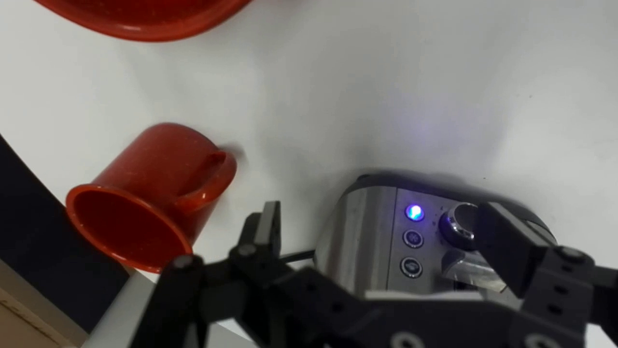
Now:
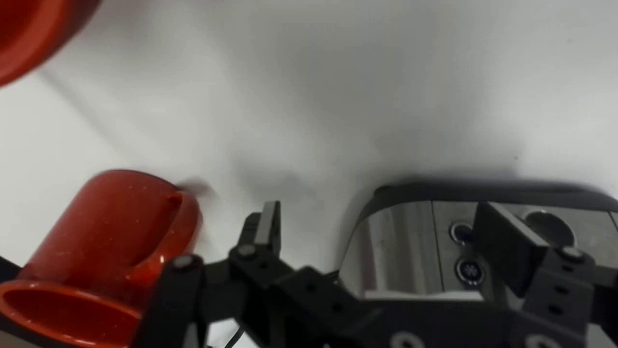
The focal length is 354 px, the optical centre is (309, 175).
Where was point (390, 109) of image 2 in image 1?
[387, 118]
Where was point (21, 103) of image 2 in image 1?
[122, 60]
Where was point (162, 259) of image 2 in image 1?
[204, 196]
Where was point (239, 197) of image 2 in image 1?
[261, 166]
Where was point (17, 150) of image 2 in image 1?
[101, 94]
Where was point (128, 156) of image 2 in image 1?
[186, 116]
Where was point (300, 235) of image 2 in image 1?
[299, 206]
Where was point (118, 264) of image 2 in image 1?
[169, 190]
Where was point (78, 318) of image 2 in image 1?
[116, 233]
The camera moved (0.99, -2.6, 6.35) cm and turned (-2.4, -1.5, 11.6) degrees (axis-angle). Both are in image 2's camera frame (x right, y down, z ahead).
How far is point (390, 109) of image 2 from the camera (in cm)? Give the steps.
In image 1: (387, 118)
Lens distortion: small
Corrected for the turn = (387, 118) rotated by (2.4, 1.5, -11.6) degrees = (383, 87)
Disparity in y = 87 - 109 = -22 px
Pixels from centre = 87 - 175 = -88 px
Depth = (focal length · move down - pixels from centre · move ahead) / disparity = (354 · (-2.6) - (-88) · 6.35) / (-22) = (-920.4 - (-558.8)) / (-22) = -361.6 / (-22) = 16.4 cm
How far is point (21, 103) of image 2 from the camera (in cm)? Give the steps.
In image 1: (122, 60)
Lens distortion: small
Corrected for the turn = (122, 60) rotated by (2.4, 1.5, -11.6) degrees = (111, 84)
Disparity in x = 111 - 21 = 90 px
Pixels from centre = 111 - 309 = -198 px
Depth = (focal length · move right - pixels from centre · move ahead) / disparity = (354 · 0.99 - (-198) · 6.35) / 90 = (350.46 - (-1257.3)) / 90 = 1607.76 / 90 = 17.9 cm
